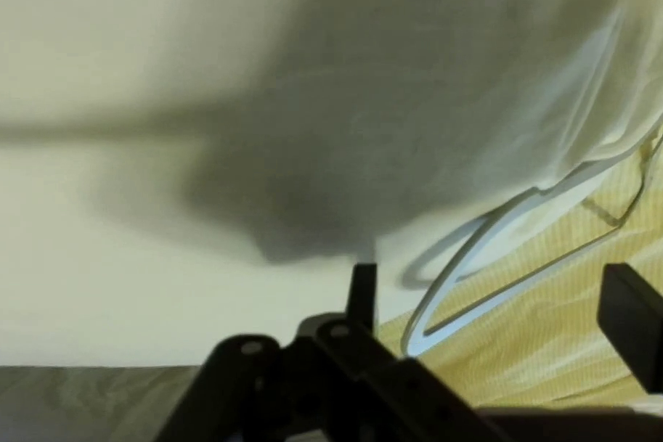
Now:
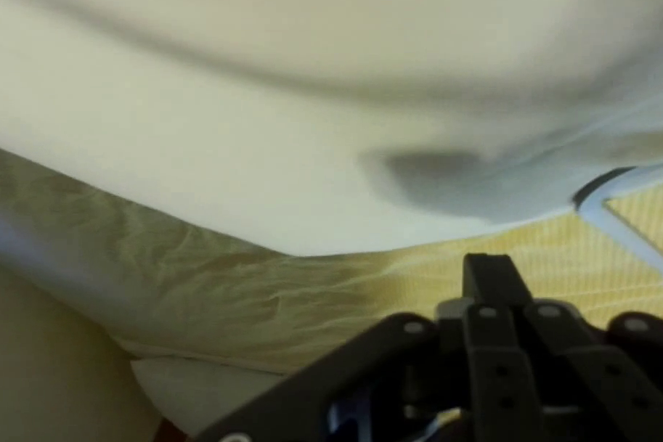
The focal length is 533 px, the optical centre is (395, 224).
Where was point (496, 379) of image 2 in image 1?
on the gripper
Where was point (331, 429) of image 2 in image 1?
on the gripper
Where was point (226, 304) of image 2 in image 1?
hidden
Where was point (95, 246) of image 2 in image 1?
[32, 402]
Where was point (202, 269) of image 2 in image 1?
[154, 383]
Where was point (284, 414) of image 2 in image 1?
on the gripper
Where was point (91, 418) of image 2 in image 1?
out of view
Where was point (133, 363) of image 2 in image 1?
out of view
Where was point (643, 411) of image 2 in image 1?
on the gripper
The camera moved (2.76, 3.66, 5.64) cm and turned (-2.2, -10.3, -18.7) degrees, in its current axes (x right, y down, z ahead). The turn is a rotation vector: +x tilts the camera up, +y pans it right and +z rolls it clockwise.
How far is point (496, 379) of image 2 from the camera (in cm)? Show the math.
Same point in image 1: it moves with the camera, so can't triangulate
Depth ≈ 9.5 cm
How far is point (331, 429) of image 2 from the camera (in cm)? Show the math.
Same point in image 1: it moves with the camera, so can't triangulate
Depth ≈ 9.4 cm
